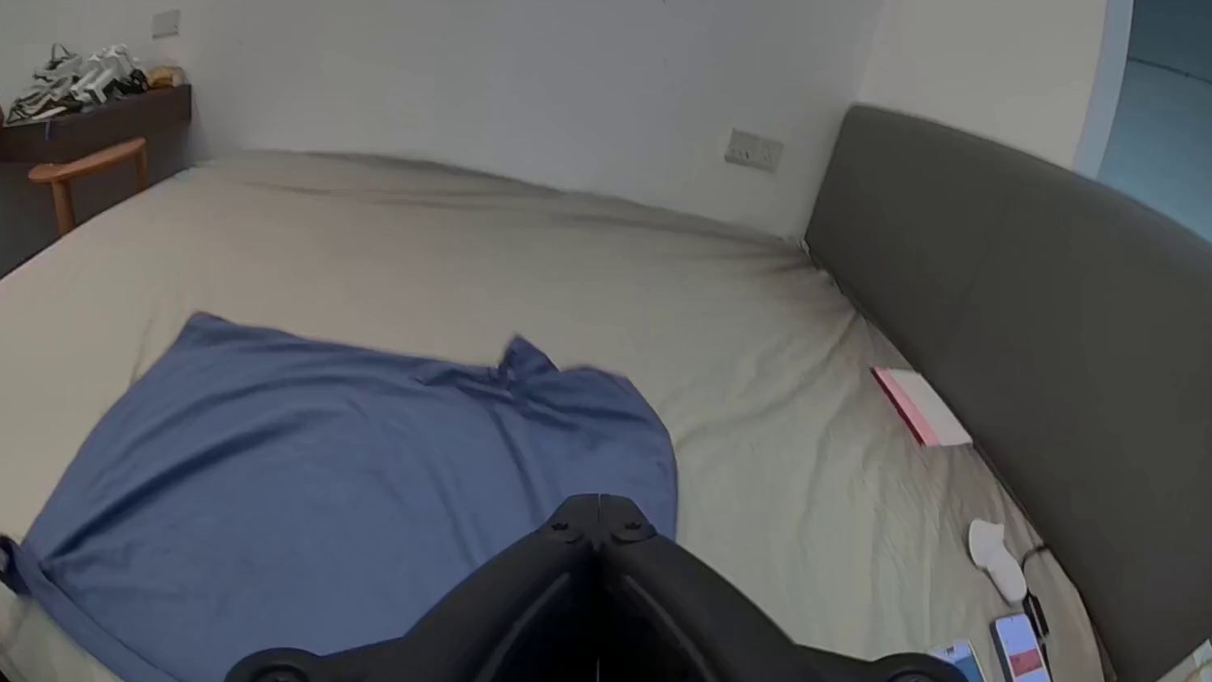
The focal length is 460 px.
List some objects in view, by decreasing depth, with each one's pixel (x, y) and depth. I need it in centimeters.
1. white wall socket: [744, 148], 133.6 cm
2. pink book: [930, 421], 68.0 cm

